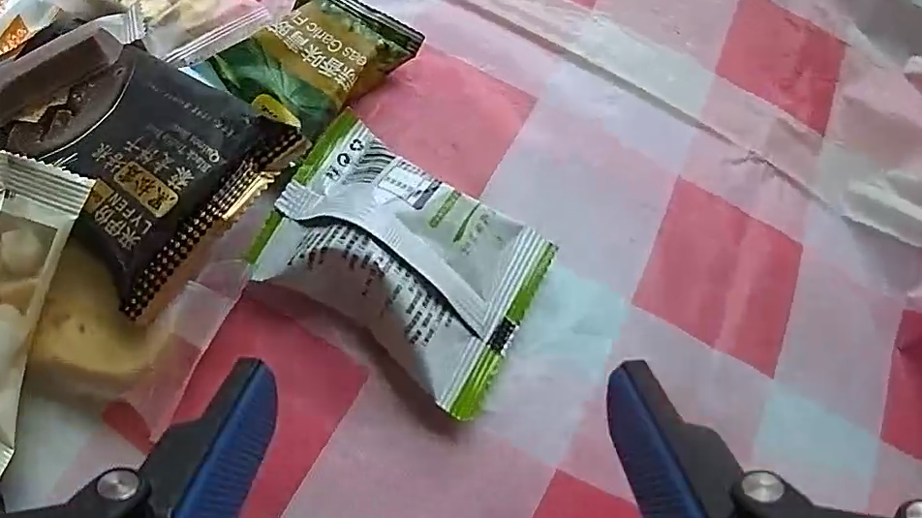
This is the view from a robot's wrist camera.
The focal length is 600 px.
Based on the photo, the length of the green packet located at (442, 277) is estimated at 7.4 cm.
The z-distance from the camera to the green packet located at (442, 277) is 14.9 cm.
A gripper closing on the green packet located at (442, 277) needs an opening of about 4.3 cm.
